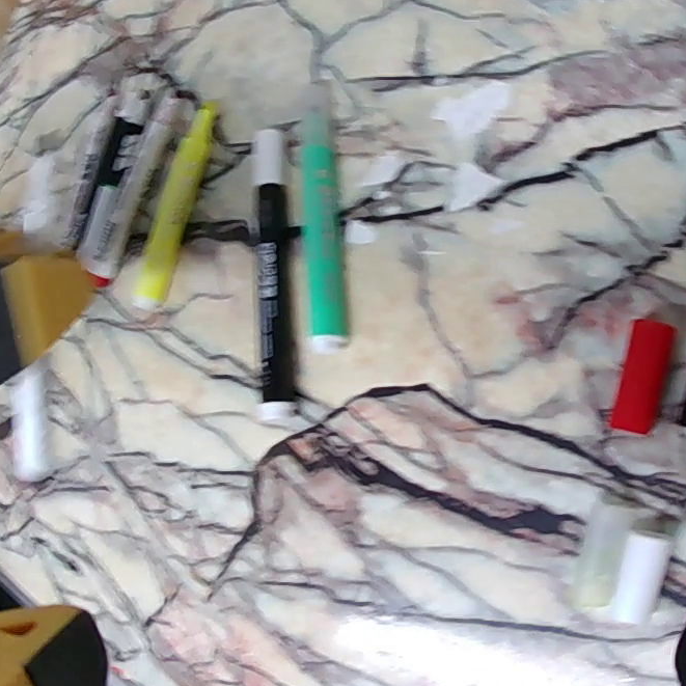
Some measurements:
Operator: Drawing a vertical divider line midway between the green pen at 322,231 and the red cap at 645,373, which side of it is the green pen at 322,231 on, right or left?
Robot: Left.
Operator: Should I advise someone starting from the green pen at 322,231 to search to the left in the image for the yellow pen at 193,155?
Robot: Yes.
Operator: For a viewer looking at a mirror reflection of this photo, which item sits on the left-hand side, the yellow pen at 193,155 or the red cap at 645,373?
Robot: The red cap.
